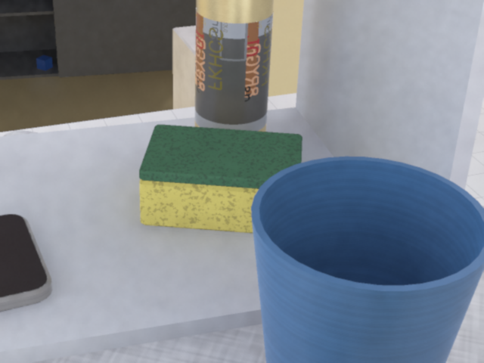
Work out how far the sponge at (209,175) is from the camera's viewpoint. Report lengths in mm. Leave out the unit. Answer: 453
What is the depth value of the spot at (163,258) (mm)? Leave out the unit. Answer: 448
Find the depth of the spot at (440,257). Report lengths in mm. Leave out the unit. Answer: 348
